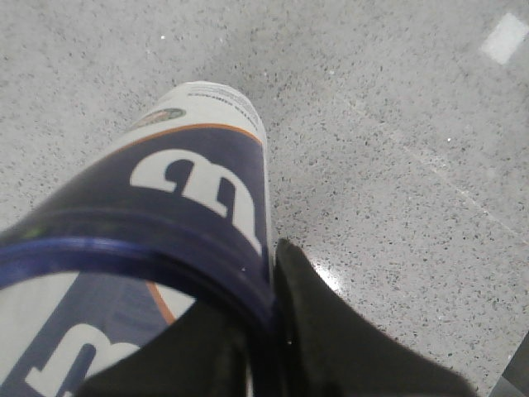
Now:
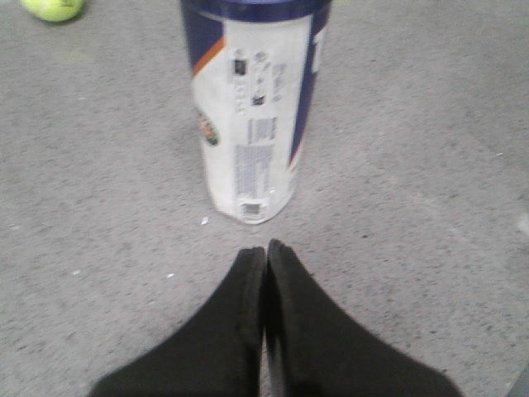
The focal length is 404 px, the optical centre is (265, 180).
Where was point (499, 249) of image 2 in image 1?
[511, 212]
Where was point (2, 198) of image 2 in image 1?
out of view
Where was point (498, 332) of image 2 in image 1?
[503, 307]
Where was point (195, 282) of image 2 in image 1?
hidden
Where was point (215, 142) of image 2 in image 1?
moved
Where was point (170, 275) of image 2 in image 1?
hidden
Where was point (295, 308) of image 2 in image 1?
on the gripper
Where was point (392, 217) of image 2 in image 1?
[396, 190]
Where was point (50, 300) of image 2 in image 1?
hidden
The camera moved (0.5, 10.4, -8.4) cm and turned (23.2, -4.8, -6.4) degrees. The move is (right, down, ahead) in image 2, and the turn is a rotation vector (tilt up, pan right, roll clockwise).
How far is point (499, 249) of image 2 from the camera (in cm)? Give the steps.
Same point in image 1: (511, 212)
Lens distortion: small
Corrected for the turn = (511, 212) rotated by (-23.2, 4.8, 6.4) degrees = (585, 438)
Parallax in y = 438 − 249 = 189 px
Pixels from centre = 438 − 180 = 258 px
Depth = (focal length × move down − pixels from centre × move ahead) / parallax = (404 × 10.4 − 258 × (-8.4)) / 189 = (4201.6 − (-2167.2)) / 189 = 6368.8 / 189 = 33.7 cm
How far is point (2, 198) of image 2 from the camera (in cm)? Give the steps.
Same point in image 1: out of view, so can't triangulate
Depth by eye ≈ 34.6 cm
